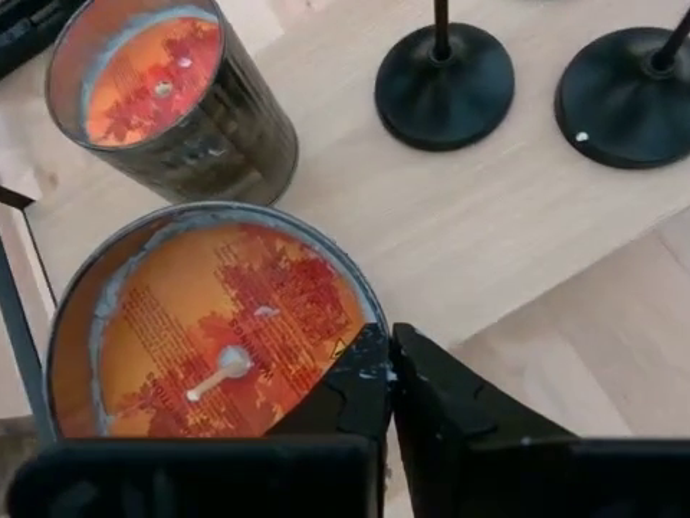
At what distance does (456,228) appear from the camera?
0.220 metres

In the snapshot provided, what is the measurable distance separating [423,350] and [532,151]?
0.552ft

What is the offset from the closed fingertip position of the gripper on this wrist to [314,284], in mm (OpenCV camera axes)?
(-18, -13, 22)

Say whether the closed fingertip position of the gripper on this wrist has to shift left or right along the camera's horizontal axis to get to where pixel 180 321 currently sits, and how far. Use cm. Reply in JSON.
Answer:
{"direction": "left", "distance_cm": 5.7}

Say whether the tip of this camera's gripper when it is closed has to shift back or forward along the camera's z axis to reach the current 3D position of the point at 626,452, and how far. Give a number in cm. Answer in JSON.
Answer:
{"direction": "back", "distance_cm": 7.6}

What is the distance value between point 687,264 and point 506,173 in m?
0.203

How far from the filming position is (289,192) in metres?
0.240

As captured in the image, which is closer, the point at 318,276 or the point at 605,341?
the point at 318,276

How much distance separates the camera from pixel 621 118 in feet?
0.660

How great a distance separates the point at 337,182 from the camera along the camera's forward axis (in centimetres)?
23.7

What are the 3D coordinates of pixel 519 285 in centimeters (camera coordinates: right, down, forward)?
(7.8, 1.2, 20.8)

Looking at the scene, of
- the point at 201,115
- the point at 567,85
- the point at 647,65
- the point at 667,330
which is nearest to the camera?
the point at 201,115

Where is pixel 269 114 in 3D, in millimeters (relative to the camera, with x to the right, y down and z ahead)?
(-34, -64, 205)

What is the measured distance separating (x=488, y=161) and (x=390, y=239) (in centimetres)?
6.0

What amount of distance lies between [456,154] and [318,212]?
0.241 ft

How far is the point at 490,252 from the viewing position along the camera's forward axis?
0.214 metres

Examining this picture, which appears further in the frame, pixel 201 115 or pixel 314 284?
pixel 201 115

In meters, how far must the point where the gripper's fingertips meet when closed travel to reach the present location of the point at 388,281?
0.112

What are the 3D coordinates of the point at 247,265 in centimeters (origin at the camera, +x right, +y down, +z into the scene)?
(-2.8, 0.2, 13.4)

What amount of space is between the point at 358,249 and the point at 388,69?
0.303ft

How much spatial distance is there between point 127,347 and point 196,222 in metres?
0.041

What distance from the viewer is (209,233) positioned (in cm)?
13.4

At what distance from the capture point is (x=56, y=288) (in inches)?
10.14

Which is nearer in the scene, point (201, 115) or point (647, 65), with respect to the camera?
point (201, 115)

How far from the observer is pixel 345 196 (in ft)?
0.768

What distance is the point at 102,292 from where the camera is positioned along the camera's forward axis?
5.18 inches

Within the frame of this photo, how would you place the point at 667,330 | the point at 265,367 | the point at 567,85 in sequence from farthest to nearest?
the point at 667,330, the point at 567,85, the point at 265,367
